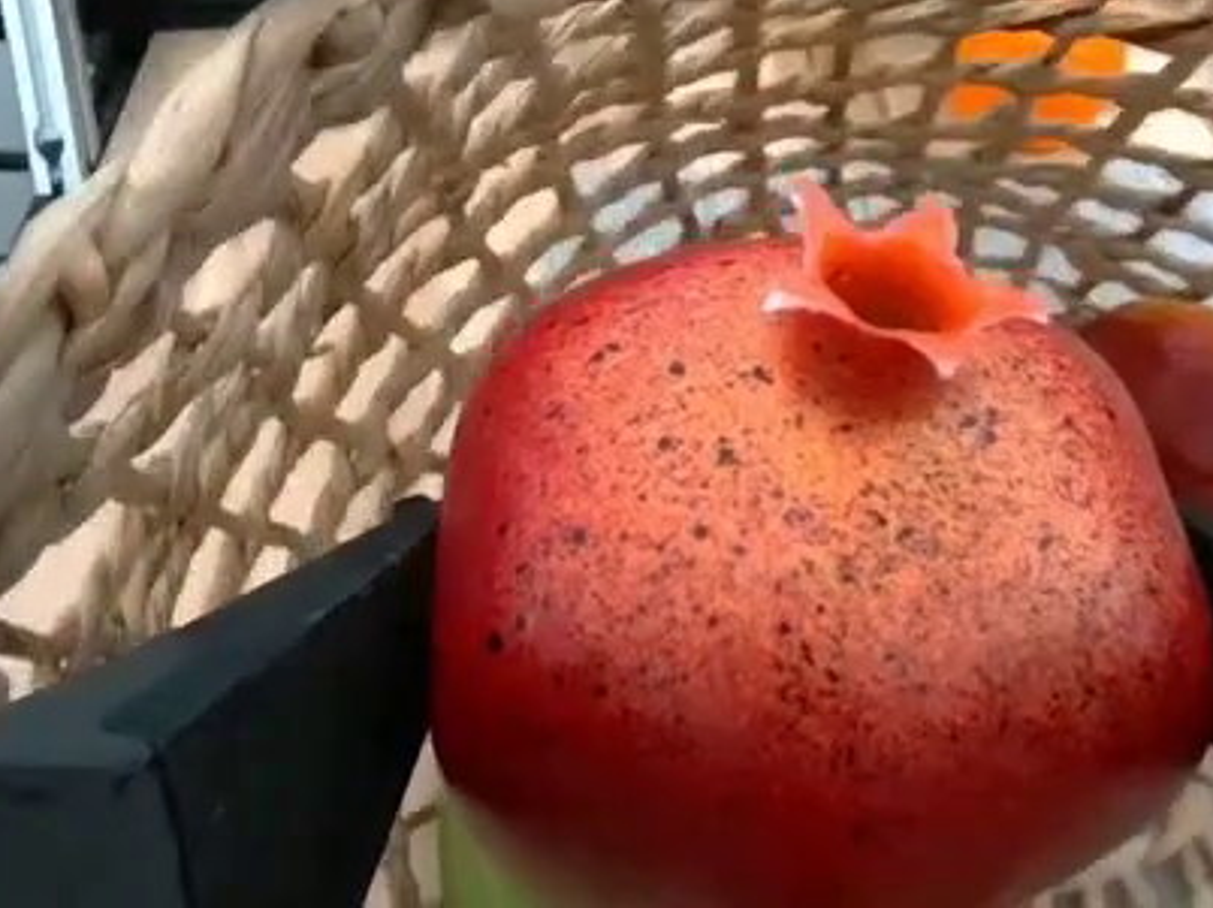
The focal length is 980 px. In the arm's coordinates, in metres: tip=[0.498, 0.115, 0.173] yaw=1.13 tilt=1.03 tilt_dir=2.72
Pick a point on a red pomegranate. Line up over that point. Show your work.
Red pomegranate: pixel (822, 580)
Going straight down, the gripper lands at: (820, 536)
Error right in the image ~ -0.002 m
Error up in the image ~ -0.020 m
Image right, in the arm's axes = (cos(yaw), sin(yaw)) = (cos(1.13), sin(1.13)) = (0.427, 0.904)
Image up, in the arm's axes = (-sin(yaw), cos(yaw)) = (-0.904, 0.427)
Move = error right * image right + error up * image up = -0.002 * (0.427, 0.904) + (-0.020) * (-0.904, 0.427) = (0.017, -0.010) m
Target = tip + move = (0.498, 0.115) + (0.017, -0.010) = (0.515, 0.105) m
Length of the move = sqrt(0.017**2 + (-0.010)**2) = 0.01972 m
Lined up already (within 0.02 m)? 0.01972 < 0.02, so yes
